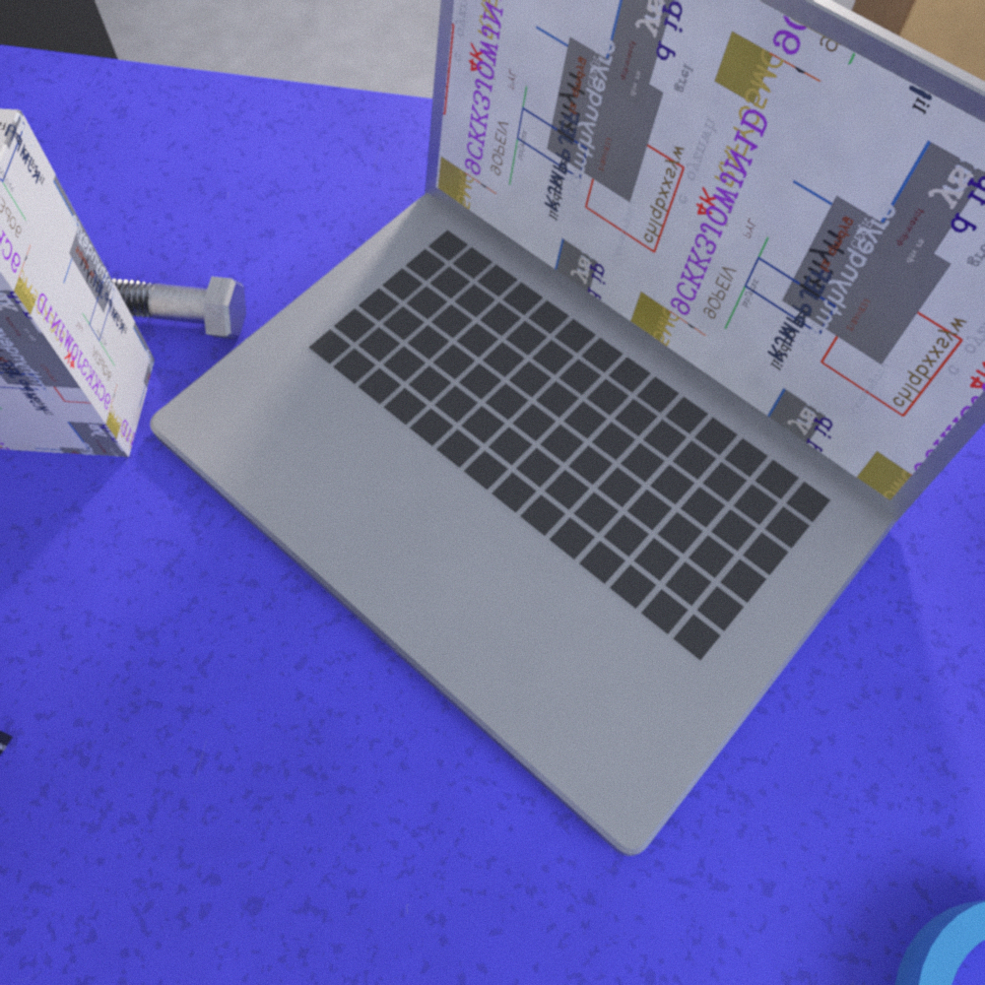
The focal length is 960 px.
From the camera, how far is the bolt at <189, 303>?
about 20.4 in

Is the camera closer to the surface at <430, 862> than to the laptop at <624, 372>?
yes

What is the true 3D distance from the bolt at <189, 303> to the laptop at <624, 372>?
about 9.4 in

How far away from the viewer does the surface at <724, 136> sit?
about 16.3 in

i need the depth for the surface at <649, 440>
about 19.5 in

